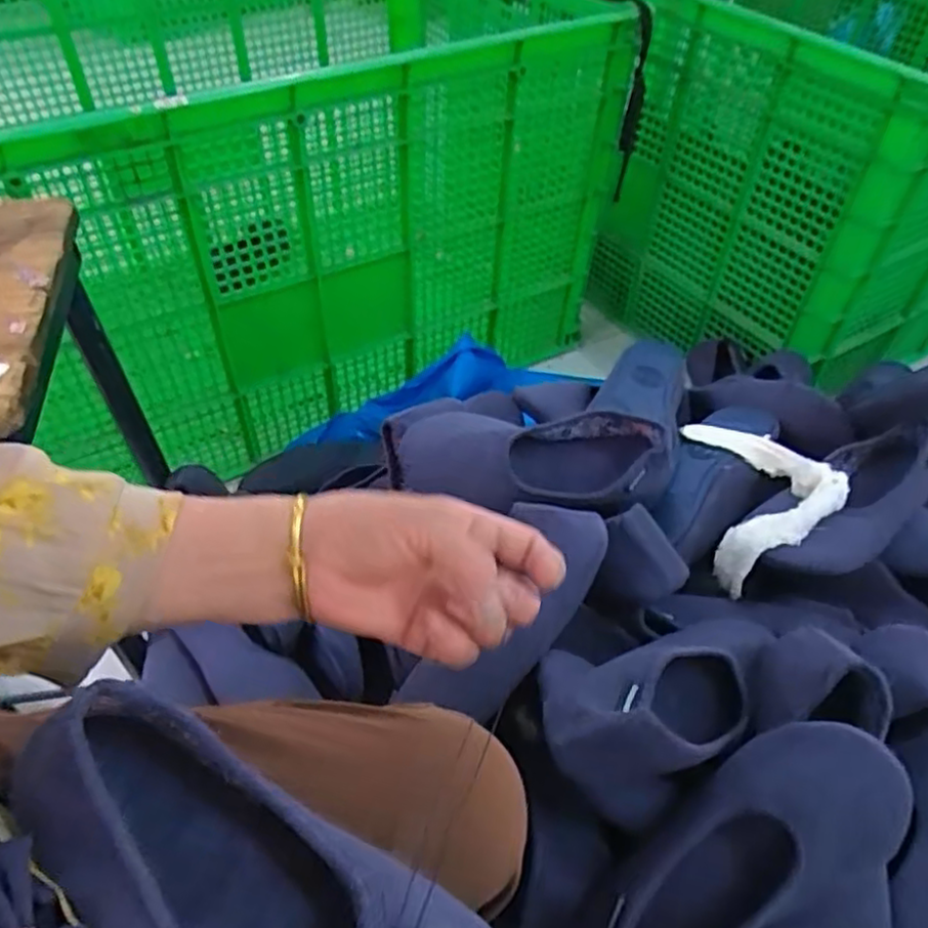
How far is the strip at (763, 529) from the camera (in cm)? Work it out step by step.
Endpoints: (733, 429), (734, 599)
Actual span ≈ 16.3 cm
Span in the image = √((734 - 733)² + (599 - 429)²) = 170 px
Focal length ≈ 710 px
Depth = focal length × actual span / span in the image = 710 × 16.3 / 170 = 68.1 cm
